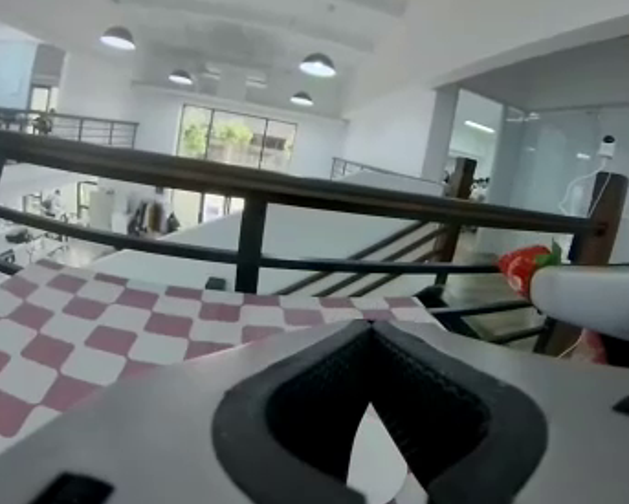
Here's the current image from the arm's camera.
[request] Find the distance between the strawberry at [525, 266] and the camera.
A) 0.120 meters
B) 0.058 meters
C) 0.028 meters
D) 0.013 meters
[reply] A) 0.120 meters
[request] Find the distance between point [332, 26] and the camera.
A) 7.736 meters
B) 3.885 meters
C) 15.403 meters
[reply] B) 3.885 meters
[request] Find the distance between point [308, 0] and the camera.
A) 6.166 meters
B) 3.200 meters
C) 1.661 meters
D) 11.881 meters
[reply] B) 3.200 meters
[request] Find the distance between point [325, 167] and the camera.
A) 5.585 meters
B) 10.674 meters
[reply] A) 5.585 meters
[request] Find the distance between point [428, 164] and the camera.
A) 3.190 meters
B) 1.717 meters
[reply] A) 3.190 meters
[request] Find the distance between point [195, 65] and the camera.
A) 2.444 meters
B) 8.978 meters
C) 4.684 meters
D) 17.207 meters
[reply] C) 4.684 meters
